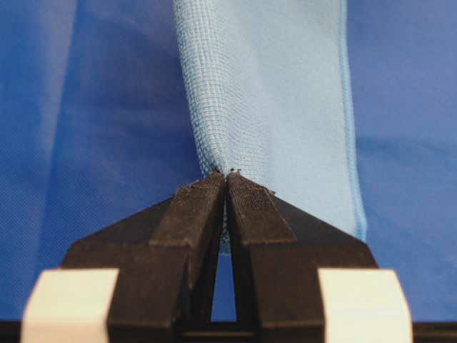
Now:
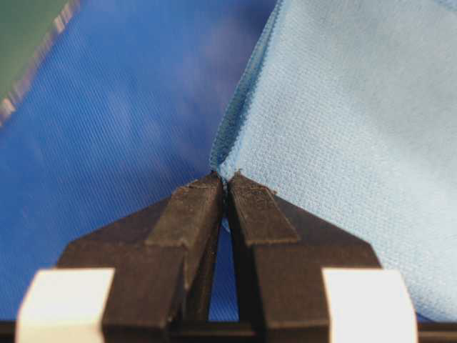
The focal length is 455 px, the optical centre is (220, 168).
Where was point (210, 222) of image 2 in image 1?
on the gripper
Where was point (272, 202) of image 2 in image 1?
on the gripper
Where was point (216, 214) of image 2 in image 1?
on the gripper
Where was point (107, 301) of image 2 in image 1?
on the gripper
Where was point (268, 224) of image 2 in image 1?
on the gripper
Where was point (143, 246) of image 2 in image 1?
on the gripper
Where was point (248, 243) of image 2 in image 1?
on the gripper
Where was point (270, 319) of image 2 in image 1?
on the gripper
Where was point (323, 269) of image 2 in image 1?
on the gripper
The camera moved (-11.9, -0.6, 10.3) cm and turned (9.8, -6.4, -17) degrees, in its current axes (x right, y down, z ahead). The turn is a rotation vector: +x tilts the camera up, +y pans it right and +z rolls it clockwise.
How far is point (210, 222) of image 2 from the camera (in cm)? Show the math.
Match in image 1: it moves with the camera, so can't triangulate
Depth by eye ≈ 12.4 cm
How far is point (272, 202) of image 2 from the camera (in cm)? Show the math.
Match in image 1: it moves with the camera, so can't triangulate
Depth by eye ≈ 12.3 cm
